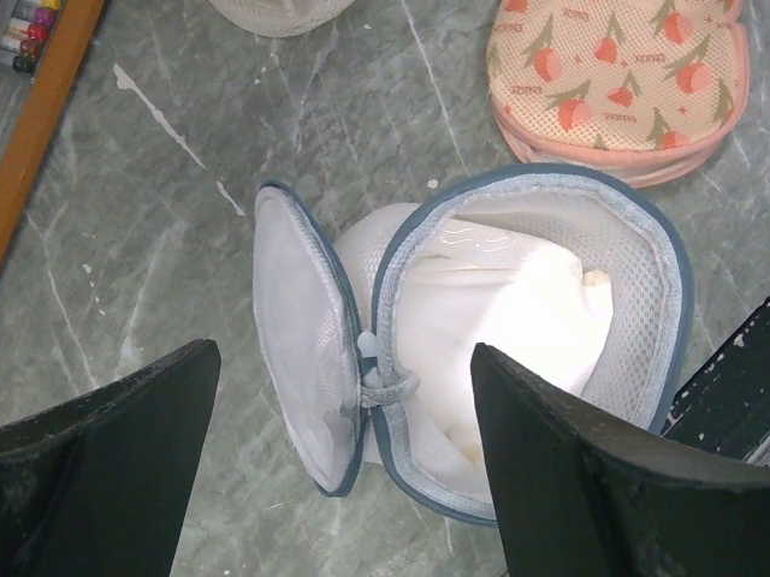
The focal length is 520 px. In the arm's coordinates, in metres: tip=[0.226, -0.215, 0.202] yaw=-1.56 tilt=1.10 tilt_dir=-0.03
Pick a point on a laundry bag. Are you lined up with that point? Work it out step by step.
Laundry bag: at (534, 263)
Going straight down, the gripper lands at: (337, 366)
Offset right in the image ≈ 0.114 m
Offset up in the image ≈ 0.065 m
Image right, in the arm's axes = (cos(yaw), sin(yaw)) = (cos(-1.56), sin(-1.56)) = (0.011, -1.000)
Image up, in the arm's axes = (-sin(yaw), cos(yaw)) = (1.000, 0.011)
Move = offset right × image right + offset up × image up = 0.114 × (0.011, -1.000) + 0.065 × (1.000, 0.011) = (0.066, -0.113) m
New position = tip + move = (0.226, -0.215) + (0.066, -0.113) = (0.292, -0.328) m
Distance to move = √(0.066² + (-0.113)²) = 0.131 m
Lined up (within 0.02 m)? 0.131 ≥ 0.02, so no
